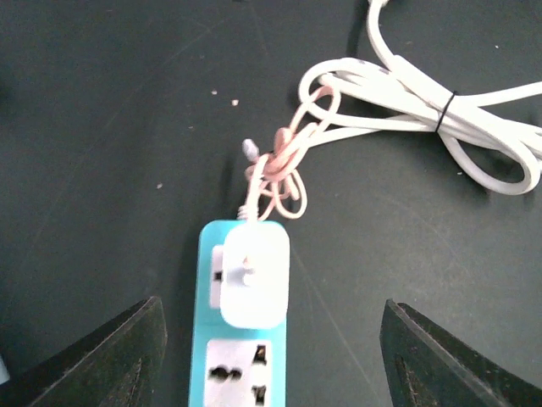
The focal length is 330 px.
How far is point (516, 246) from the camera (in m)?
0.210
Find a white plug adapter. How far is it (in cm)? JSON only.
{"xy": [257, 246], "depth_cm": 14.1}
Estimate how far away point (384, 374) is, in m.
0.194
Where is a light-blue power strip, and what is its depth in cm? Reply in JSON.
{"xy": [209, 326], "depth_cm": 17.5}
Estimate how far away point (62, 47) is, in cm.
25.6
